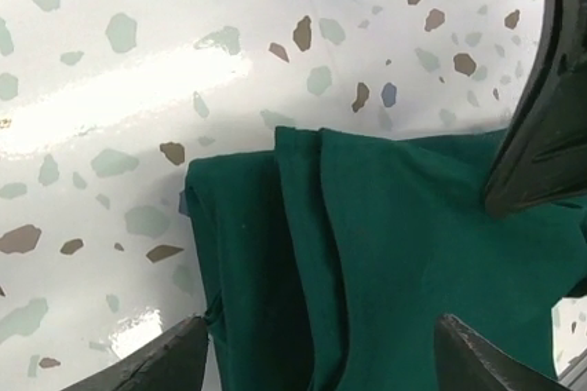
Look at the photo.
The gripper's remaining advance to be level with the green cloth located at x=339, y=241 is 8.6 cm.
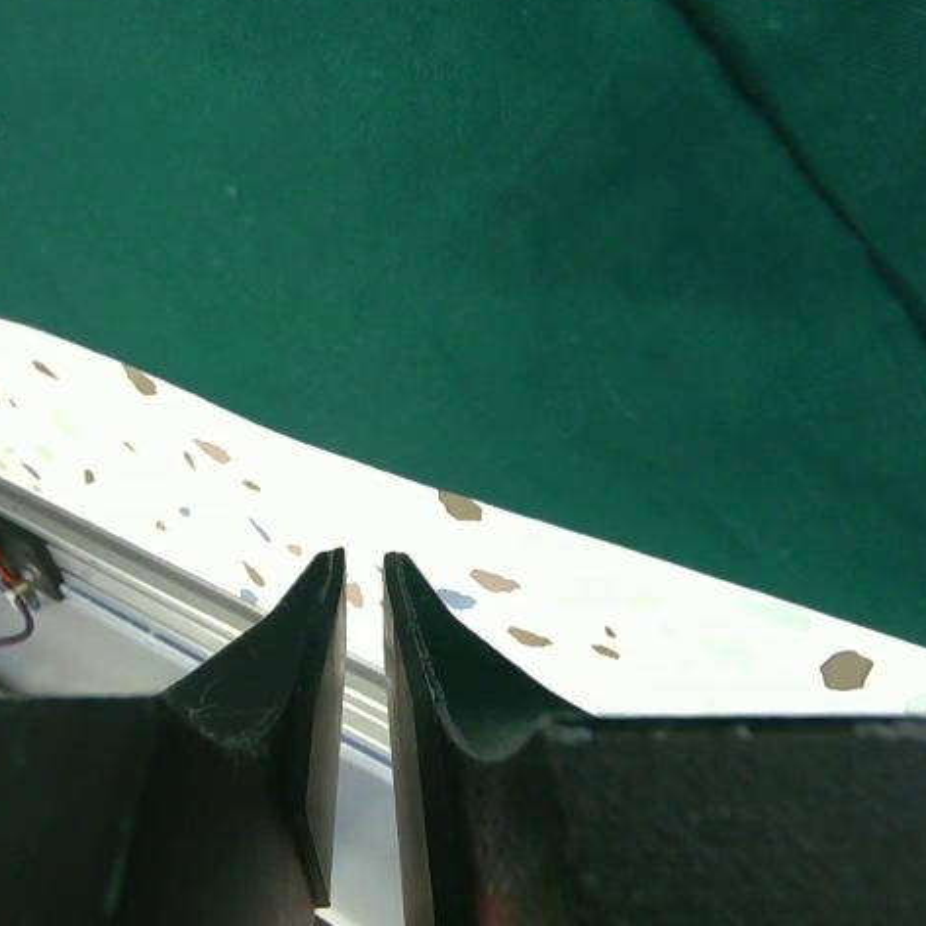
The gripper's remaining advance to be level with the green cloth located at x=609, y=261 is 7.1 cm.
